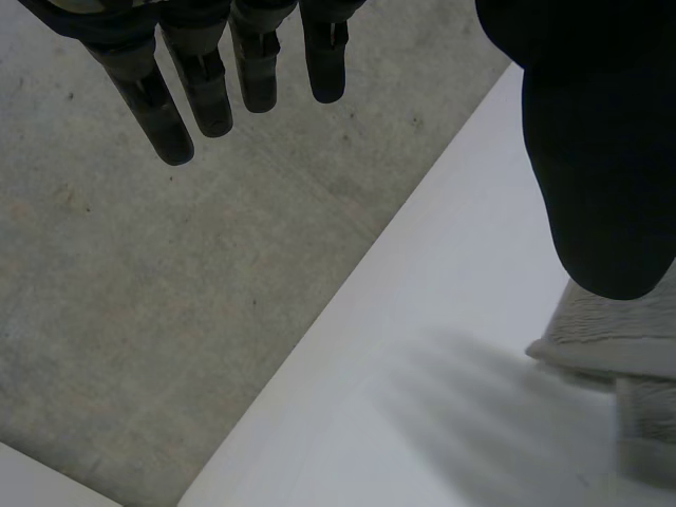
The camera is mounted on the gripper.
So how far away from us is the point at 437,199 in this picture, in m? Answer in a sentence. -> In camera coordinates, the point at 437,199 has a depth of 0.612 m.
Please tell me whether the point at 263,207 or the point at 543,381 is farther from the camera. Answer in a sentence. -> Depth comparison of the point at 263,207 and the point at 543,381: the farther is the point at 263,207.
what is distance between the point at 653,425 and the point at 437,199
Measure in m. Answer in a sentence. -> From the point at 653,425 to the point at 437,199 it is 0.448 m.
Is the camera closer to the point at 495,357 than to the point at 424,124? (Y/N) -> Y.
